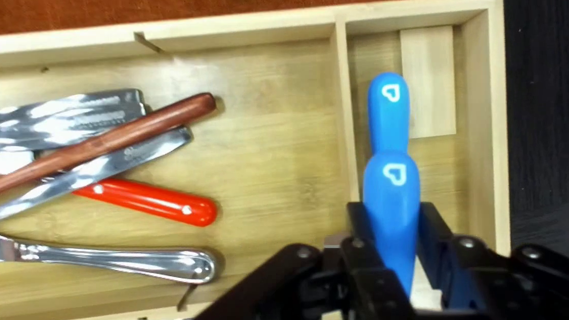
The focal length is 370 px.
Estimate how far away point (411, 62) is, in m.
0.23
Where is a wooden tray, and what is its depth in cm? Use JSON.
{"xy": [499, 130], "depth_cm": 20.5}
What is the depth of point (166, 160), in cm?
23.7
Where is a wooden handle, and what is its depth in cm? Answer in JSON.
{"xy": [125, 134], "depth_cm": 21.5}
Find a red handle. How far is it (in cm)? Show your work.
Location: (152, 200)
Opposite edges: (143, 212), (149, 184)
Apparent size = sqrt((149 - 143)^2 + (212 - 184)^2) = 29 px
Actual size ≈ 1.7 cm
Depth = focal length * actual size / apparent size = 370 * 1.7 / 29 = 21.7 cm
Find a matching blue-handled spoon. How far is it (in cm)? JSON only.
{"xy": [389, 112], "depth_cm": 20.0}
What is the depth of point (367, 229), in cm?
14.0
